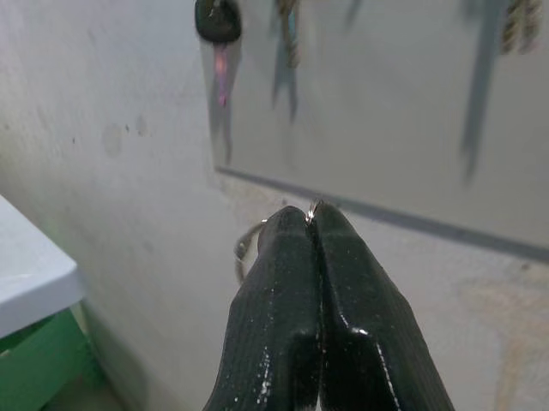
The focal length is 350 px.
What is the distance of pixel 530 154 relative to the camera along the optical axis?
6.45 inches

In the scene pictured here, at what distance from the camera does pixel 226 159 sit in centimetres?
33.6

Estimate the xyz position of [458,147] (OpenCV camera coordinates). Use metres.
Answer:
(0.099, -0.029, 0.185)

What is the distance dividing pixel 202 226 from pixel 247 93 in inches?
7.26

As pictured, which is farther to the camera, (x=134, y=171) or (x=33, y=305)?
(x=134, y=171)

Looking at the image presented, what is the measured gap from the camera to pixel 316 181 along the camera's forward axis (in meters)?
0.264

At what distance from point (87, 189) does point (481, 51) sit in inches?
28.17

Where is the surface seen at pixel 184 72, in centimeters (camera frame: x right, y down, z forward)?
(-9.0, -12.8, 34.4)

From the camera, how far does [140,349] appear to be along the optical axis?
0.779 metres

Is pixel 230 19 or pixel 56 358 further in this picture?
pixel 56 358

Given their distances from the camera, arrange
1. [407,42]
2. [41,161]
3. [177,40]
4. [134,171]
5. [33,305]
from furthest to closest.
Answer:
1. [41,161]
2. [134,171]
3. [33,305]
4. [177,40]
5. [407,42]

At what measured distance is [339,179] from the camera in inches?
9.73

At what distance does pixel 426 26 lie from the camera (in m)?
0.177

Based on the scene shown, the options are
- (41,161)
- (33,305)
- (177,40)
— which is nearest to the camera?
(177,40)

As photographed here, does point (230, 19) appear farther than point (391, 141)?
Yes

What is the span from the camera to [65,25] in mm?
518

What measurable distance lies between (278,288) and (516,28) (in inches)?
6.54

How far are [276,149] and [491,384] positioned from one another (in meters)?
0.218

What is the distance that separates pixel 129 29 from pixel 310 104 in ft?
0.901

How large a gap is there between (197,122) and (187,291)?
0.859 feet

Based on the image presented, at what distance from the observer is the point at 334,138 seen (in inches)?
9.40

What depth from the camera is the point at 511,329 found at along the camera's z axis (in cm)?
19.8

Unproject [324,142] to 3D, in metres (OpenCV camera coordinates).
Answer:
(0.036, -0.042, 0.246)
